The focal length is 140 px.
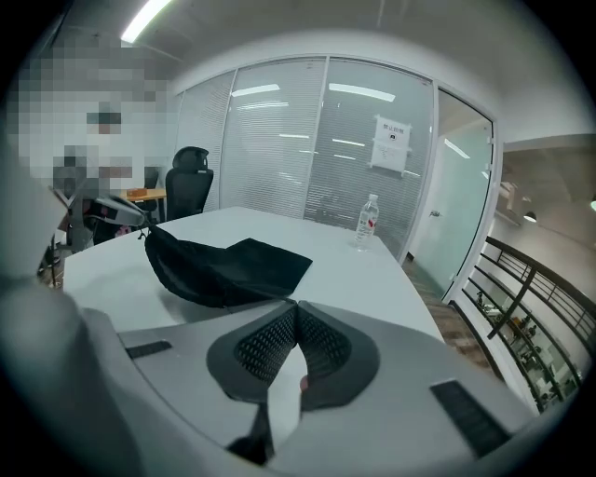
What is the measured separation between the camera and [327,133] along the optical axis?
3.568 ft

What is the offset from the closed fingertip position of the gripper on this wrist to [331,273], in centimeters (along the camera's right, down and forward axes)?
(9.7, 4.8, 26.4)

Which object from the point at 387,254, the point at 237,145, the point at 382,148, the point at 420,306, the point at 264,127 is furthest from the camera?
the point at 237,145

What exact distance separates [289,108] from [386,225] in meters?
1.47

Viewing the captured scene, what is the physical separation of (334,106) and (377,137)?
0.48 metres

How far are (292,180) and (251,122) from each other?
2.616 ft

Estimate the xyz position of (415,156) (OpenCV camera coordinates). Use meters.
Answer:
(1.044, -0.717, 0.939)

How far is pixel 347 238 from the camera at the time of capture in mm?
683

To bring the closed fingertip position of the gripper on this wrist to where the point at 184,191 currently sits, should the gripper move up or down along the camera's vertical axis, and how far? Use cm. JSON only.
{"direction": "up", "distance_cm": 35.7}

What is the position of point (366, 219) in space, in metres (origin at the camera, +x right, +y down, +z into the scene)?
(0.254, -0.064, 0.496)

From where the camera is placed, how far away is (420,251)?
194.9 centimetres

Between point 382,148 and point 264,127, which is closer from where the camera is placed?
point 382,148

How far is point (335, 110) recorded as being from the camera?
3.273 feet

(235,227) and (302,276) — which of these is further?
(235,227)

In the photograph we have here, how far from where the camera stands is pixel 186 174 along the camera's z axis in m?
0.73

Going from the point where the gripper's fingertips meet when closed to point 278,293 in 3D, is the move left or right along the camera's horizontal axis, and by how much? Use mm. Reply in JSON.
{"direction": "left", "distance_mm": 32}

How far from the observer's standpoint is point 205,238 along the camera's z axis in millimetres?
438

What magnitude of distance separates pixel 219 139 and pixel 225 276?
5.899 feet

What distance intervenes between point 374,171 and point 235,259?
1.28m

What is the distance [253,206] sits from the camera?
1.49 m

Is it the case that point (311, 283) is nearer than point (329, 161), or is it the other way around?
point (311, 283)

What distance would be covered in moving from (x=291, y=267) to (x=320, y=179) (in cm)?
109.0

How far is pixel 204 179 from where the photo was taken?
0.92 meters

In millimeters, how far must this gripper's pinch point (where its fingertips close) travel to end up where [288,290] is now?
183

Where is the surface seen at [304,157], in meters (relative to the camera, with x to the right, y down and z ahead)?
(0.058, -0.728, 1.206)

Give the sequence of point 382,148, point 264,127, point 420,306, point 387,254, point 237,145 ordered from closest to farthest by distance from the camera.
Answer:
point 420,306 → point 387,254 → point 382,148 → point 264,127 → point 237,145

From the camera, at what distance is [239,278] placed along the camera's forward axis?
0.29 m
